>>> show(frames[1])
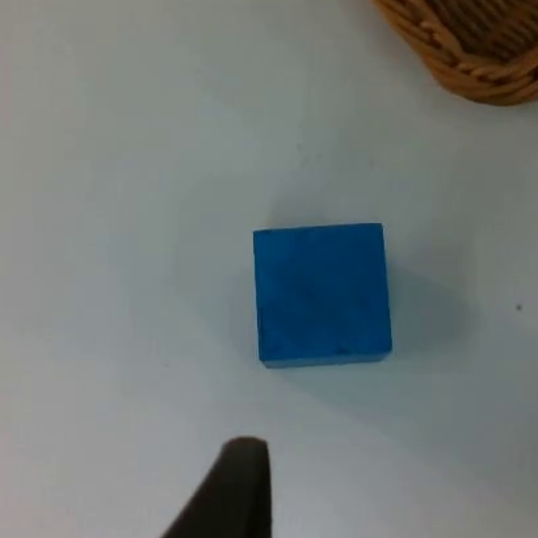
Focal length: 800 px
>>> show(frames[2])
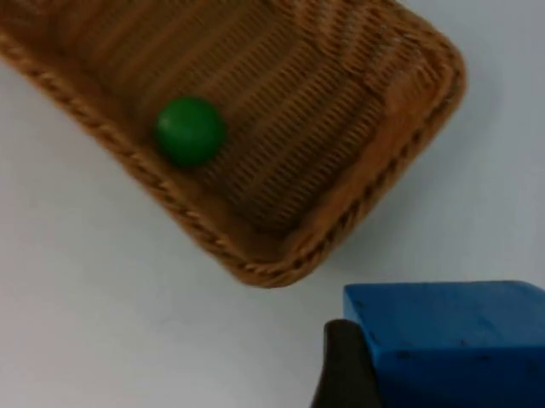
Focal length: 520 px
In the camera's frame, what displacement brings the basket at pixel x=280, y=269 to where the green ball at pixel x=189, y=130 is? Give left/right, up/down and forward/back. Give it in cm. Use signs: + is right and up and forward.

[-5.5, 8.2, 3.5]

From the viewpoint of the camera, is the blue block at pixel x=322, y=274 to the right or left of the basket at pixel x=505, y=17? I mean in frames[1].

left

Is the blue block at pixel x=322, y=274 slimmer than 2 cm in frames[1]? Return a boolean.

False

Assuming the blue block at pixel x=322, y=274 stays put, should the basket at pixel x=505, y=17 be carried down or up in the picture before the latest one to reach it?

down

